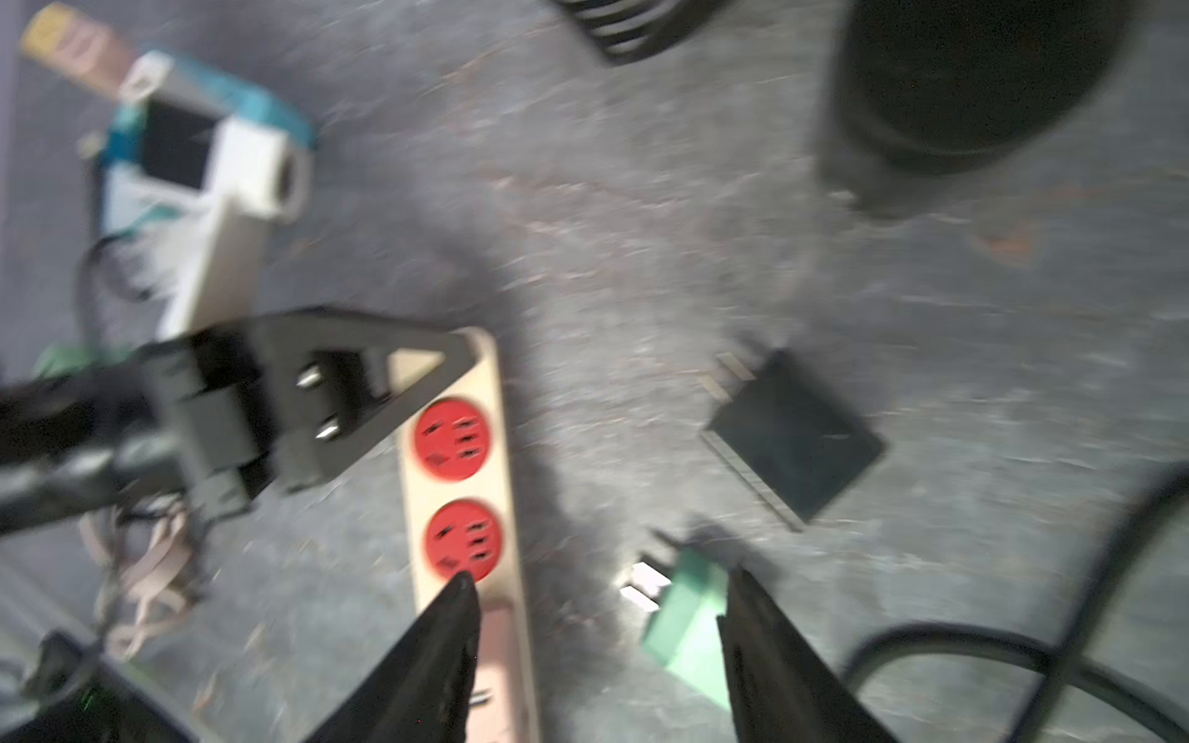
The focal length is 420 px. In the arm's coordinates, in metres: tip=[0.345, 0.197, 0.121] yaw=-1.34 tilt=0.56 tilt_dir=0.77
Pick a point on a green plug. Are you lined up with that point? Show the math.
Green plug: at (689, 618)
Spot straight below the gripper: (669, 478)
Error right in the image ~ 0.013 m
Error up in the image ~ -0.046 m
Image right, in the arm's axes = (cos(yaw), sin(yaw)) = (cos(-1.34), sin(-1.34)) = (0.229, -0.973)
Image up, in the arm's axes = (-sin(yaw), cos(yaw)) = (0.973, 0.229)
Move = error right * image right + error up * image up = 0.013 * (0.229, -0.973) + (-0.046) * (0.973, 0.229) = (-0.042, -0.023) m
New position = tip + move = (0.345, 0.197) + (-0.042, -0.023) = (0.303, 0.174) m
Distance to move = sqrt((-0.042)**2 + (-0.023)**2) = 0.048 m
Lined up (within 0.02 m)? 0.048 >= 0.02, so no
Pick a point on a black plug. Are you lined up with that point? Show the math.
Black plug: at (797, 436)
Spot straight below the gripper: (669, 478)
Error right in the image ~ 0.053 m
Error up in the image ~ 0.026 m
Image right, in the arm's axes = (cos(yaw), sin(yaw)) = (cos(-1.34), sin(-1.34)) = (0.229, -0.973)
Image up, in the arm's axes = (-sin(yaw), cos(yaw)) = (0.973, 0.229)
Move = error right * image right + error up * image up = 0.053 * (0.229, -0.973) + 0.026 * (0.973, 0.229) = (0.037, -0.046) m
New position = tip + move = (0.345, 0.197) + (0.037, -0.046) = (0.382, 0.151) m
Distance to move = sqrt(0.037**2 + (-0.046)**2) = 0.059 m
Lined up (within 0.02 m)? 0.059 >= 0.02, so no
